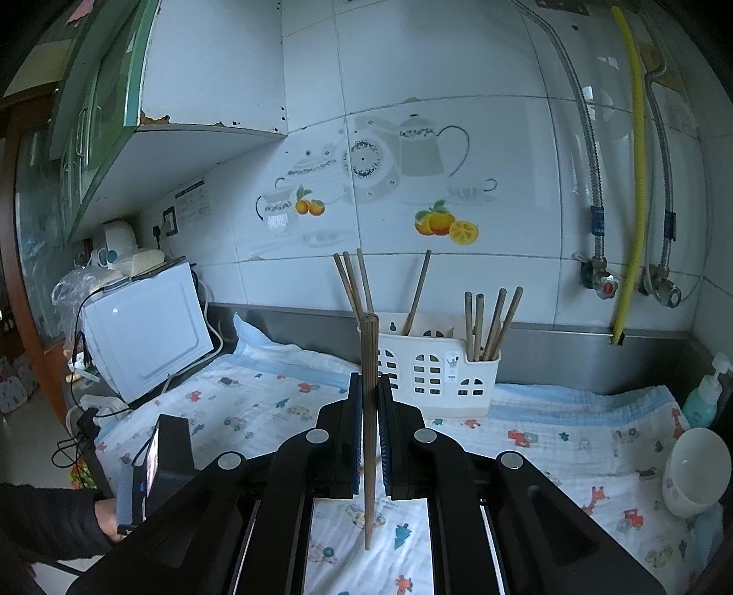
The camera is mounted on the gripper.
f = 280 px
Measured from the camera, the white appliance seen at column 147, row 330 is 492mm away.
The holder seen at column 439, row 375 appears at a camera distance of 361mm.
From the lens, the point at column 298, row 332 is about 586mm away.
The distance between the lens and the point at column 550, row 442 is 296mm.
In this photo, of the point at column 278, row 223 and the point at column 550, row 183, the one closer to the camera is the point at column 550, row 183.
